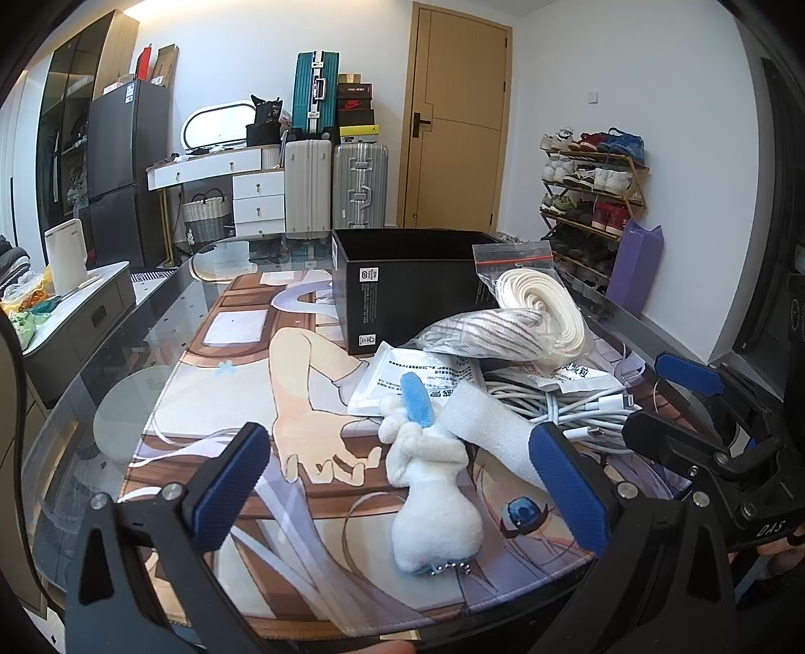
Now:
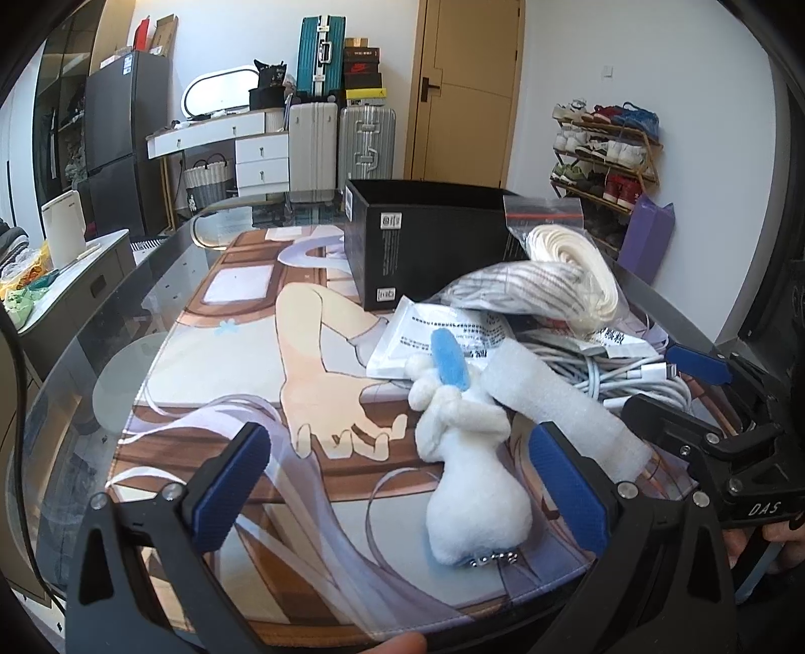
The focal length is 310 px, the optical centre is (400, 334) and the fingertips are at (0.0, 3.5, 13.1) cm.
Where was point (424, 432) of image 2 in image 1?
[392, 462]
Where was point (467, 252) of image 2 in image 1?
[443, 297]
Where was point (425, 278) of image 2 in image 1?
[404, 323]
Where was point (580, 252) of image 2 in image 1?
[547, 293]
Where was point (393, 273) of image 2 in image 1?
[372, 321]
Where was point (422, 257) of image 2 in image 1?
[400, 305]
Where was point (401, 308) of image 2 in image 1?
[380, 352]
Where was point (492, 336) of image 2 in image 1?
[461, 377]
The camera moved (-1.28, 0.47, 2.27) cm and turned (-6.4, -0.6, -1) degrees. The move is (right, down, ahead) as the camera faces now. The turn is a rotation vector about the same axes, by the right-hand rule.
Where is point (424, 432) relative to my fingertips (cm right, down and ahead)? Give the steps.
Match in image 1: (392, 462)
Lens distortion: small
Without the rotation = (392, 462) rotated by (6.4, 0.6, 1) degrees = (394, 423)
Disparity in x = 394 - 424 = -30 px
Pixels from centre = 394 - 400 = -6 px
Depth = (focal length · move right - pixels from centre · move ahead) / disparity = (310 · (-1.28) - (-6) · 2.27) / (-30) = (-396.8 - (-13.62)) / (-30) = -383.18 / (-30) = 12.8 cm
Right of the camera ≈ 1.0 cm
Down from the camera ≈ 4.2 cm
Offset = (right, down, depth) - fingertips = (1.0, 4.2, 12.8) - (0.0, 3.5, 13.1) = (1.0, 0.7, -0.3) cm
Between the fingers? yes
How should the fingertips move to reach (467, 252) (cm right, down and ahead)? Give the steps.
Match in image 1: (443, 297)
Lens distortion: too large to triangulate
Depth by eye ≈ 20.8 cm
Right of the camera ≈ 4.7 cm
Down from the camera ≈ -5.7 cm
Offset = (right, down, depth) - fingertips = (4.7, -5.7, 20.8) - (0.0, 3.5, 13.1) = (4.7, -9.2, 7.7) cm
Between the fingers? no
